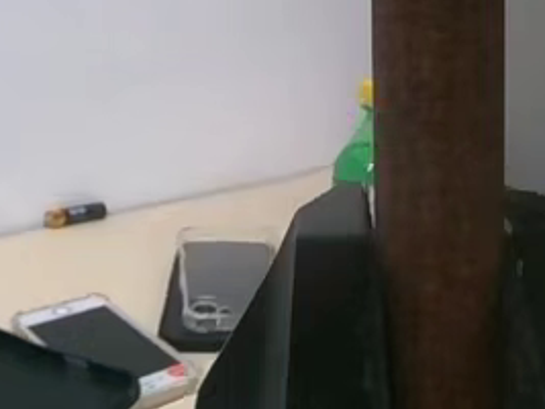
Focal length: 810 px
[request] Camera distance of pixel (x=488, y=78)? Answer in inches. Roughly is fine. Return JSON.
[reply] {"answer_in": 3}
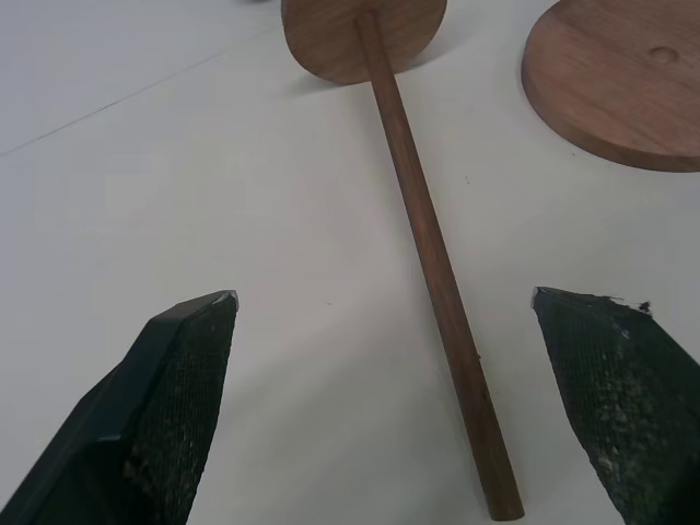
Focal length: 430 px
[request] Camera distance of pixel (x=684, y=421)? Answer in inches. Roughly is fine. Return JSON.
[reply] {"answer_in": 2}
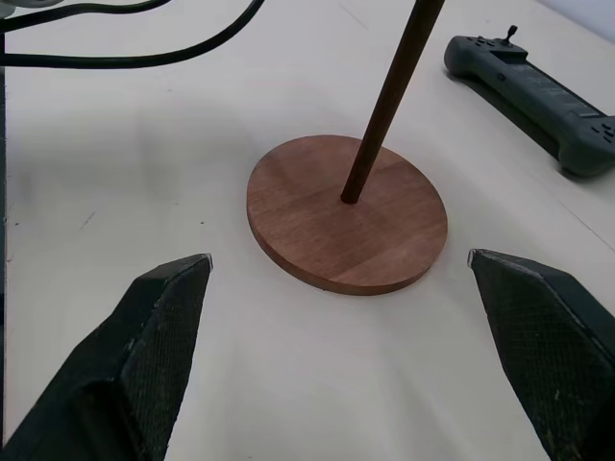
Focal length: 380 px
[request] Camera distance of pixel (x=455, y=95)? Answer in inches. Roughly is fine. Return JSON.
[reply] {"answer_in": 16}
